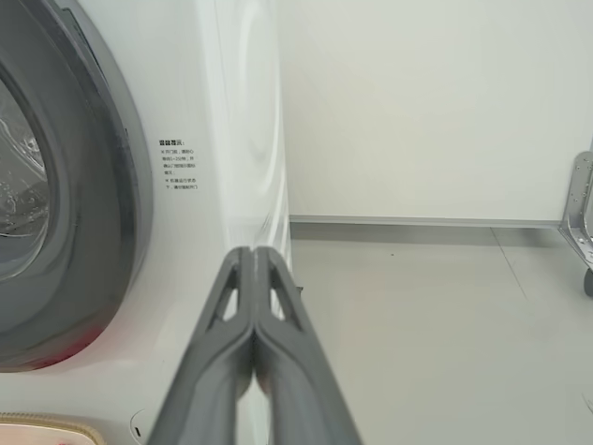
Depth of pixel (478,387) from the viewer, in cm?
Answer:
73.3 centimeters
depth of pixel (529,200)
[cm]
Answer:
101.1 centimeters
Would you say pixel (592,350) is behind pixel (67,431), depth-wise, from the camera's view? True or false?
Answer:
true
Depth of pixel (462,113) from the viewer, in cm?
Answer:
92.8 centimeters
What distance is pixel (69,107) from the camera at, in cm?
Answer:
32.4 centimeters
Give the 3D distance separating pixel (592,350) and pixel (69,107). [cm]
Answer:
85.2 centimeters
